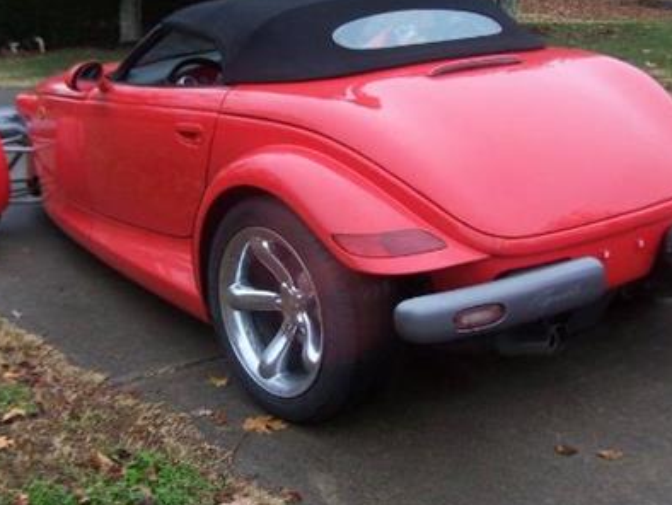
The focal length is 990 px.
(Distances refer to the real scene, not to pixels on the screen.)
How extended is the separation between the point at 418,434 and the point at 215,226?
108 cm

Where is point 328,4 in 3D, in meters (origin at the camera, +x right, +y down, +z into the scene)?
(-0.03, -1.02, 4.03)

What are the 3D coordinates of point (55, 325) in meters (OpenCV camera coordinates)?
(-1.28, 0.33, 4.50)

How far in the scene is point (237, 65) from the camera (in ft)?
12.8

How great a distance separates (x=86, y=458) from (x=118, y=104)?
177cm

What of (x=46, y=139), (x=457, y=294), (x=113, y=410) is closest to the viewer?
(x=457, y=294)

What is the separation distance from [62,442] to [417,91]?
1.73 meters

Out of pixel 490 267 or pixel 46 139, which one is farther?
pixel 46 139

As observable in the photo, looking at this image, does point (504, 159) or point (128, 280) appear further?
point (128, 280)

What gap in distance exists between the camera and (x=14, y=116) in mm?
6267

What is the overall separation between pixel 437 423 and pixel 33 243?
3.21 meters

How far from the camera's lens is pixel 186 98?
13.0 ft

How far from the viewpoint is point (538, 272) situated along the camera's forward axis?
3.07 meters

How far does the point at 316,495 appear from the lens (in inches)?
120

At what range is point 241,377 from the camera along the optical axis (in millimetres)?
3654

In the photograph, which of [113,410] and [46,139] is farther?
[46,139]

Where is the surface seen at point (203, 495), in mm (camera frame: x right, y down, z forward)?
(-401, 736, 3024)

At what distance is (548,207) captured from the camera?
319 cm

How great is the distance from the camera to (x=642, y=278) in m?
3.51

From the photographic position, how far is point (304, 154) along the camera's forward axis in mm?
3369

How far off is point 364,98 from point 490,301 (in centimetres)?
94

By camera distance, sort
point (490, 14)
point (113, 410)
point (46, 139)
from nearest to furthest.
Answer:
point (113, 410) < point (490, 14) < point (46, 139)

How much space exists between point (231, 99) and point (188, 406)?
117cm
